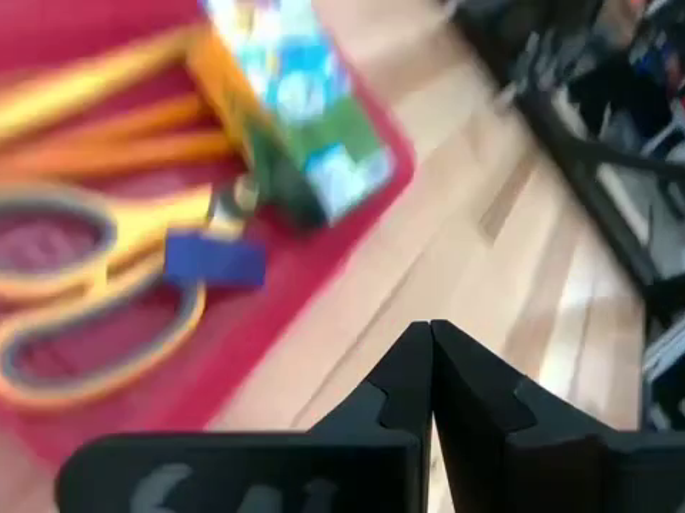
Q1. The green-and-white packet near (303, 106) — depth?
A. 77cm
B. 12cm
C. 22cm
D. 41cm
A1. C

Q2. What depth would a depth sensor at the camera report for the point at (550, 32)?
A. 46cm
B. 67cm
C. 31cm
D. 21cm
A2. A

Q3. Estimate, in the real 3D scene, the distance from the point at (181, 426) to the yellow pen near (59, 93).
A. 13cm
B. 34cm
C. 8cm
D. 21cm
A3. A

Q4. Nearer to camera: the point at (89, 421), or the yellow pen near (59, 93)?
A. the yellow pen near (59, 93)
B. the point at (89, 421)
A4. B

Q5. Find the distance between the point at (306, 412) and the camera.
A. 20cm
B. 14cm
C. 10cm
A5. A

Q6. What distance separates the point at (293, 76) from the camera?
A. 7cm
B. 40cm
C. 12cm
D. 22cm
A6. D

